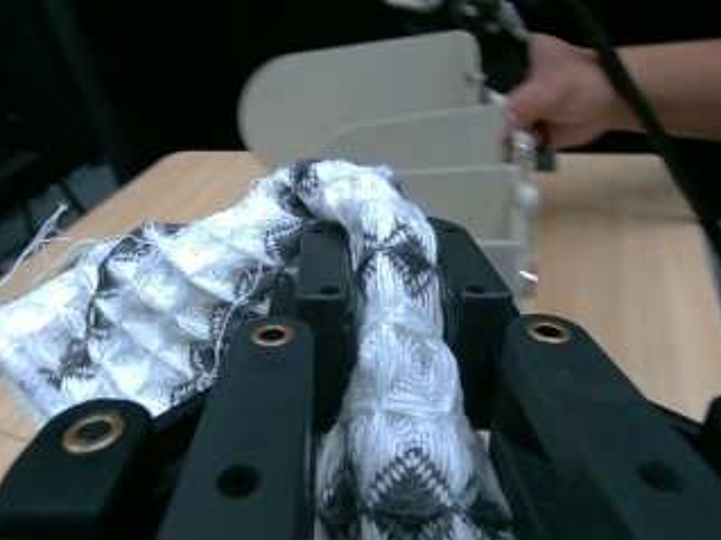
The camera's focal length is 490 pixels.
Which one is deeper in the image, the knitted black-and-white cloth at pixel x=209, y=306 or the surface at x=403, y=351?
knitted black-and-white cloth at pixel x=209, y=306

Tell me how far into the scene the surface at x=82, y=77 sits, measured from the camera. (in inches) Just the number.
49.5

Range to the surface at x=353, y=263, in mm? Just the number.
96

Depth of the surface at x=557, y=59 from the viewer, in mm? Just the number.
319

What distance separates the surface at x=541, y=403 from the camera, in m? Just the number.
0.064

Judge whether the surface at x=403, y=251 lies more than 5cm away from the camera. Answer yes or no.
Yes

